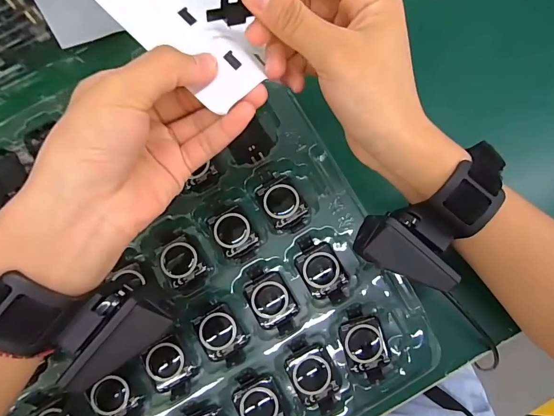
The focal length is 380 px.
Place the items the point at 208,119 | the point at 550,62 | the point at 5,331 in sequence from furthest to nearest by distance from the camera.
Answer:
the point at 550,62
the point at 208,119
the point at 5,331

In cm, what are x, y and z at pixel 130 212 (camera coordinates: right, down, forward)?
(-7.1, 0.4, 20.5)

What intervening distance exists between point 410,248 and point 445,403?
0.962 ft

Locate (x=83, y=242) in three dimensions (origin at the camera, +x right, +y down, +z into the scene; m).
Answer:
(-0.089, 0.018, 0.194)

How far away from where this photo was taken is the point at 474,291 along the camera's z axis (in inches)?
10.63

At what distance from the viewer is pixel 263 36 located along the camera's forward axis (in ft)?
0.709

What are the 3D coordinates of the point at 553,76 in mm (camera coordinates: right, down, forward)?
(305, -144, 394)

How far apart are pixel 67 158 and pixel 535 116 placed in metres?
0.473

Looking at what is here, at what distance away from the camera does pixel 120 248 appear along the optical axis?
0.208m

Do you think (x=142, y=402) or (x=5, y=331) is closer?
(x=5, y=331)

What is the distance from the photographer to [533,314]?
22.5cm

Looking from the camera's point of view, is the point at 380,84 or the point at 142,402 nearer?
the point at 380,84

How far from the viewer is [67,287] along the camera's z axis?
0.196m

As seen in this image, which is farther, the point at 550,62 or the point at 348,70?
the point at 550,62

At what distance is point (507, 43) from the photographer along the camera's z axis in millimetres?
425

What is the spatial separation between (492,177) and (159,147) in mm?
192

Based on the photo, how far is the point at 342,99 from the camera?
200 millimetres

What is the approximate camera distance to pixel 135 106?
197 mm

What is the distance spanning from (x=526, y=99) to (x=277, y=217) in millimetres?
345

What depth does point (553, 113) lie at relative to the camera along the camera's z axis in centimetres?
40.8

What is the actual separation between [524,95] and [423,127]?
0.328 metres

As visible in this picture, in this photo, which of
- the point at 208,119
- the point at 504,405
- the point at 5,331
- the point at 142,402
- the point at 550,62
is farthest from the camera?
the point at 504,405

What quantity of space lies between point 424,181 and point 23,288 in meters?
0.205
